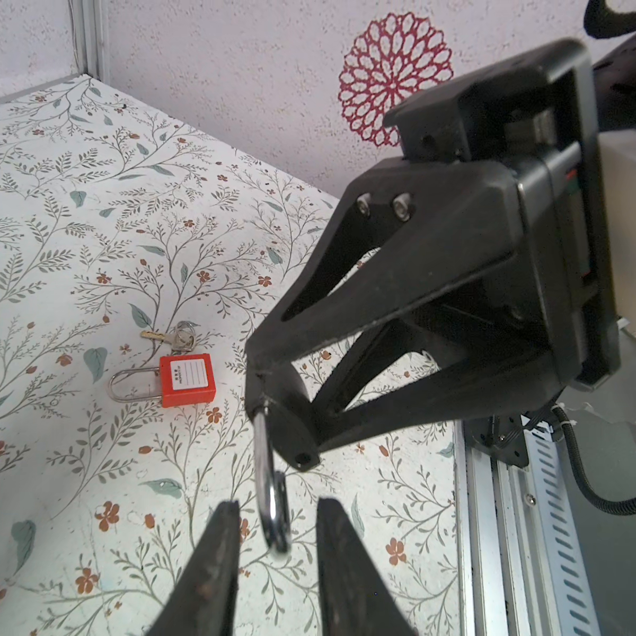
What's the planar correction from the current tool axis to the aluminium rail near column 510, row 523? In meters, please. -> You'd move 0.225 meters to the right and 0.232 meters down.
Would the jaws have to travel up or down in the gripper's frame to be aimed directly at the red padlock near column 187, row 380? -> In gripper coordinates, the vertical direction toward the red padlock near column 187, row 380 is down.
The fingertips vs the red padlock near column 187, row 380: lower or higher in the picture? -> In the picture, the fingertips appear lower than the red padlock near column 187, row 380.
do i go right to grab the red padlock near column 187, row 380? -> no
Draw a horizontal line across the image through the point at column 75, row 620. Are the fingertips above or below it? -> In the image, the fingertips are above the point at column 75, row 620.
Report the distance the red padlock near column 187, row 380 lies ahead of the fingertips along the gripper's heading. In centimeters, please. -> 19.4 centimeters.
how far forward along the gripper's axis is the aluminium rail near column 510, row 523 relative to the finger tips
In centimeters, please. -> About 15.6 centimeters.
